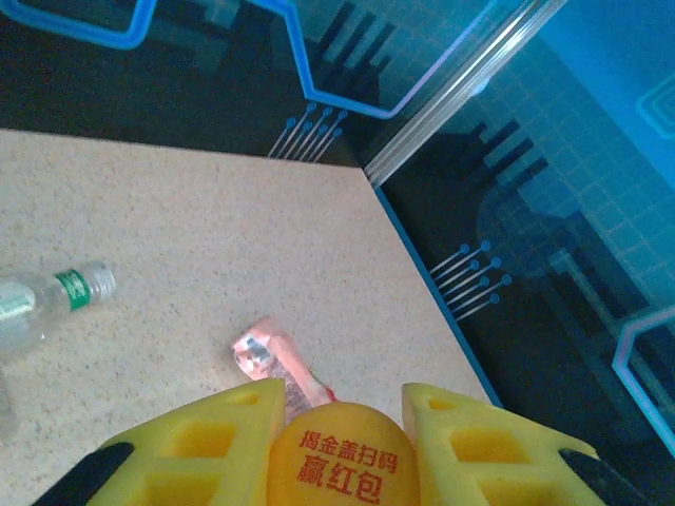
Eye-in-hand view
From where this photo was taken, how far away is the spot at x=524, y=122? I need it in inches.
The spot at x=524, y=122 sits about 27.7 inches away.

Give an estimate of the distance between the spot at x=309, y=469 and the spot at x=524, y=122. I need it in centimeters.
Best guess: 75.8 centimeters.

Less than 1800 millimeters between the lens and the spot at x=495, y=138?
Yes

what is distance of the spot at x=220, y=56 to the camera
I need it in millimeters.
Approximately 519 millimeters.

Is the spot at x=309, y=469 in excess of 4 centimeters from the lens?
Yes

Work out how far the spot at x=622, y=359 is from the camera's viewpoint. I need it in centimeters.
Roughly 62.3 centimeters.

